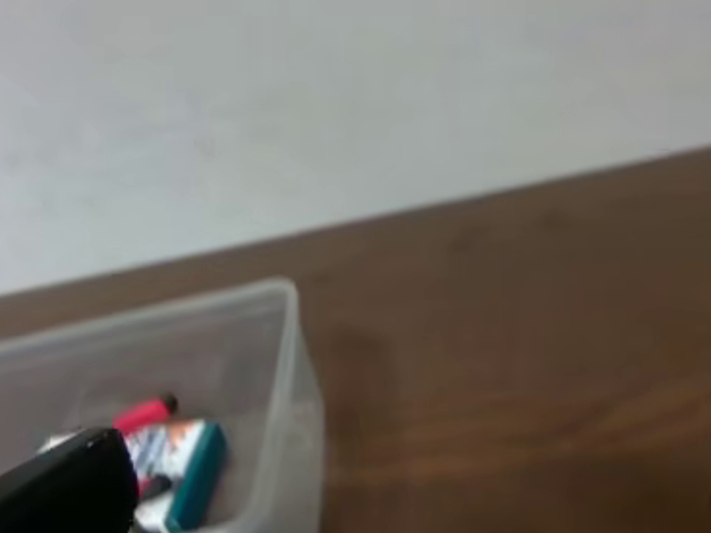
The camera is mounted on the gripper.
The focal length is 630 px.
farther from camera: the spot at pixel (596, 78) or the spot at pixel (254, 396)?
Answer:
spot at pixel (596, 78)
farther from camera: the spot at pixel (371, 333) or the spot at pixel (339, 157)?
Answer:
spot at pixel (339, 157)
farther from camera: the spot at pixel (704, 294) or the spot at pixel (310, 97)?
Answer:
spot at pixel (310, 97)
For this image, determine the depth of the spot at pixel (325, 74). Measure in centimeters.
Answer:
59.5
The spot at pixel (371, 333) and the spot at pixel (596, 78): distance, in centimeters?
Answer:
32.6
